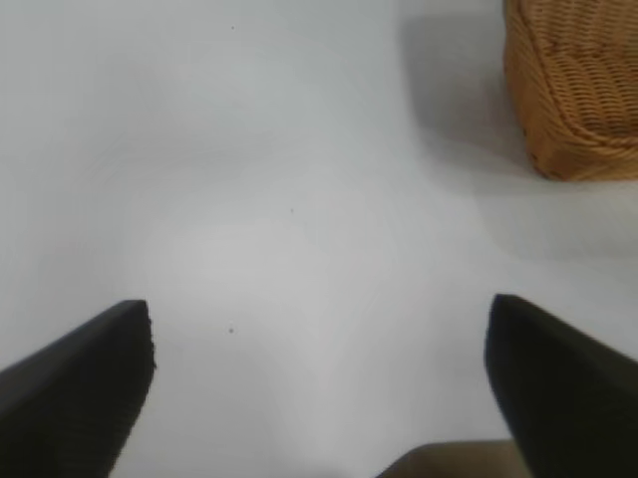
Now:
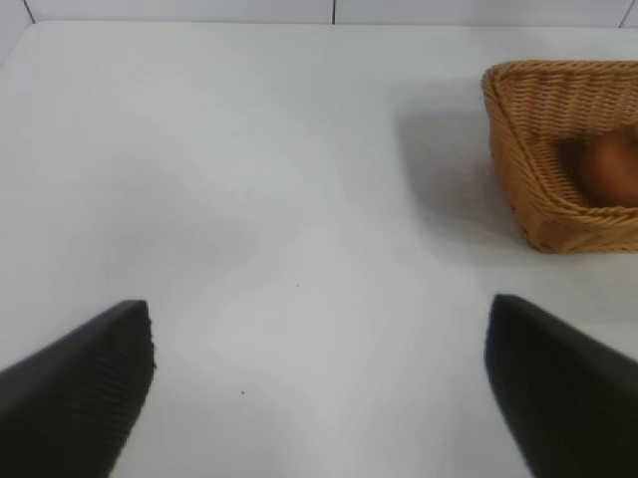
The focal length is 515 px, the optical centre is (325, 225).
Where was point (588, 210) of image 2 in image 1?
[609, 140]
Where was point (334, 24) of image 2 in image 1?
out of view
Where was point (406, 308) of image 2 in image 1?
[402, 241]
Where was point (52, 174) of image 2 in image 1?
[13, 85]
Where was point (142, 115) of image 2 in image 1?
[111, 13]
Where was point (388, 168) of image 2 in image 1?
[388, 82]
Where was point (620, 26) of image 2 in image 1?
out of view
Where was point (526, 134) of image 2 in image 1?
[545, 43]
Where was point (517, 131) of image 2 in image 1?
[537, 44]
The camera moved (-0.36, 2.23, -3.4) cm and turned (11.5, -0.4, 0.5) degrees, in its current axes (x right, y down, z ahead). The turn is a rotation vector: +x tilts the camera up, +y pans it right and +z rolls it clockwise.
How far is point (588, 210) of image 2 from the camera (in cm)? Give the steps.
Same point in image 1: (609, 140)
Lens distortion: small
With the camera's turn undone = (609, 140) rotated by (-11.5, 0.4, -0.5) degrees = (610, 242)
Parallax in y = 242 - 210 = 32 px
Pixels from centre = 242 - 225 = 17 px
Depth = (focal length × move down - pixels from centre × move ahead) / parallax = (515 × 2.23 - 17 × (-3.4)) / 32 = (1148.45 - (-57.8)) / 32 = 1206.25 / 32 = 37.7 cm
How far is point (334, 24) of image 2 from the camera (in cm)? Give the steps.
Same point in image 1: out of view, so can't triangulate
Depth by eye ≈ 68.2 cm
